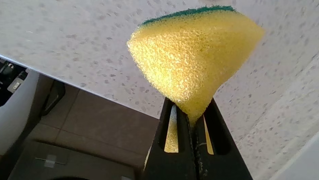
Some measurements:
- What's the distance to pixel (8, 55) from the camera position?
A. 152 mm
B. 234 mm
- A
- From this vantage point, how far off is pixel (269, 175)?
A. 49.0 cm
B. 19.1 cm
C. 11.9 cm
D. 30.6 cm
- B
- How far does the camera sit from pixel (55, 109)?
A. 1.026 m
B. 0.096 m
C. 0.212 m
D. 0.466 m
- A
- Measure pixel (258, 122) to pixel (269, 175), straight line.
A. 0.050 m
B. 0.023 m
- A
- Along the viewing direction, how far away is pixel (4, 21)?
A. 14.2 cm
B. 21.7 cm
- A
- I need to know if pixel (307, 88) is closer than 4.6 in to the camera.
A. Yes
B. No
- B
